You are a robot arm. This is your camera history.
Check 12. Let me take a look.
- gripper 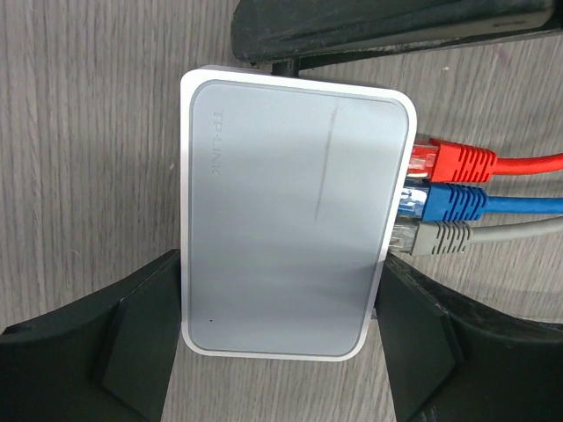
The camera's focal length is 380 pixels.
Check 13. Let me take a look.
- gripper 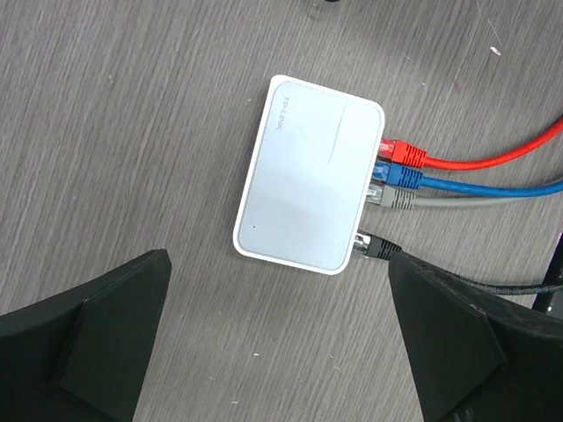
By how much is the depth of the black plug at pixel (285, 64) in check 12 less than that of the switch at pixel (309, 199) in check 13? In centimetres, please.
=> 10.4 cm.
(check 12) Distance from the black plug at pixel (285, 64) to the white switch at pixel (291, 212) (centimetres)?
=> Roughly 4.5 cm.
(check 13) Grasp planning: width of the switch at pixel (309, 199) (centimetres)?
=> Roughly 6.9 cm.
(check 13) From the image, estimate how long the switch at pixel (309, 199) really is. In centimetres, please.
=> Roughly 10.3 cm.
